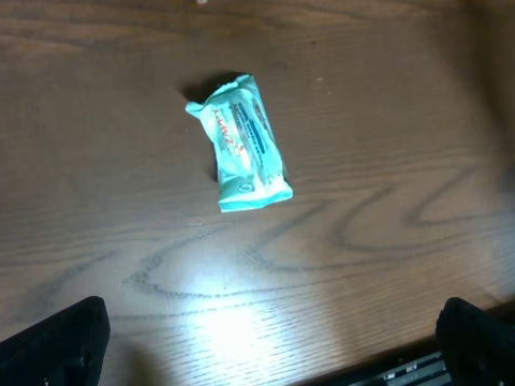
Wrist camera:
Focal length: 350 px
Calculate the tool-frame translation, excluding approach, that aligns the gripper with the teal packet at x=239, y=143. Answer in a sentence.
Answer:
The alignment correction needed for the teal packet at x=239, y=143 in the tool frame is 1.1 inches to the left and 0.9 inches down.
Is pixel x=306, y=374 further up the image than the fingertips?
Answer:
No.
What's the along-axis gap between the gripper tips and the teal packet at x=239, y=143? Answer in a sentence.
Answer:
The approach depth from the fingertips to the teal packet at x=239, y=143 is about 8.7 inches.
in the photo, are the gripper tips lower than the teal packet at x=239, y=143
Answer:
Yes.
